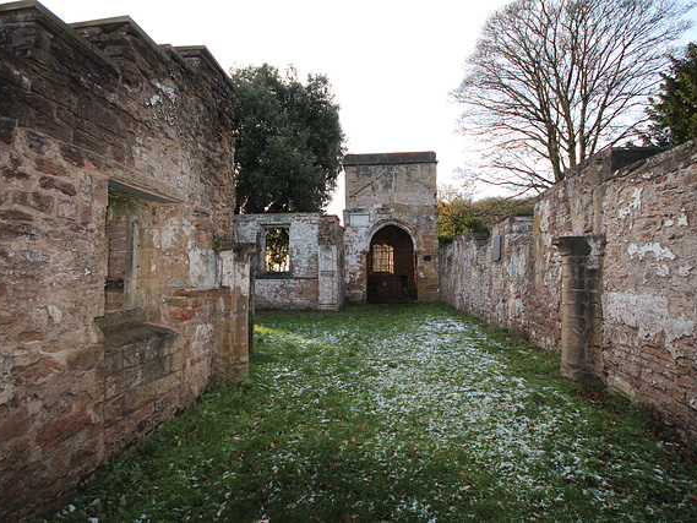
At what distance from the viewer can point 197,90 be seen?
178 inches

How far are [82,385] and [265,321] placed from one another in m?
9.42

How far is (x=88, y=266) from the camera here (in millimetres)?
2789

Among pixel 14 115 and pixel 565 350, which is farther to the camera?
pixel 565 350

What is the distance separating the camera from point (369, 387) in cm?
529

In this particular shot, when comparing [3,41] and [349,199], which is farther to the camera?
[349,199]

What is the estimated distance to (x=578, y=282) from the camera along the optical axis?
5147 millimetres

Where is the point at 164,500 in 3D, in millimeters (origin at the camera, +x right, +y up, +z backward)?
(-1335, -1731, -2696)

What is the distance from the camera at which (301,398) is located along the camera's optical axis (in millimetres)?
4854

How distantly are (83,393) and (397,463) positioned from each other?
254 cm

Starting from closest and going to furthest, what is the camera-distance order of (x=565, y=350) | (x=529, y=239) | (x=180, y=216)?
1. (x=180, y=216)
2. (x=565, y=350)
3. (x=529, y=239)

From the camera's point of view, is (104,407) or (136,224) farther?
(136,224)

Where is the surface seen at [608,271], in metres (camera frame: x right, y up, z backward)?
(3.25, -0.12, -4.80)

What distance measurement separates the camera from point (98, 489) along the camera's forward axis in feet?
8.97

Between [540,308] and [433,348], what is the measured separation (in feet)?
7.07

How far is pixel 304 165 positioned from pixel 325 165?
2630mm

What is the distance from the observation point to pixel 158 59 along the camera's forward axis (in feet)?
12.2

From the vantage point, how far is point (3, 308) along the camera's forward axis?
2.21m

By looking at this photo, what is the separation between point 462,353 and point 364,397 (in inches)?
118

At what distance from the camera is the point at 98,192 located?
291cm

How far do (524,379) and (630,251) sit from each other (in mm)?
2193

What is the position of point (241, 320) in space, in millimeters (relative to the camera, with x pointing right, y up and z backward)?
(-1504, -826, -5256)

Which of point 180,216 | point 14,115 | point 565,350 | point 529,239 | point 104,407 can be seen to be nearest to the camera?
point 14,115
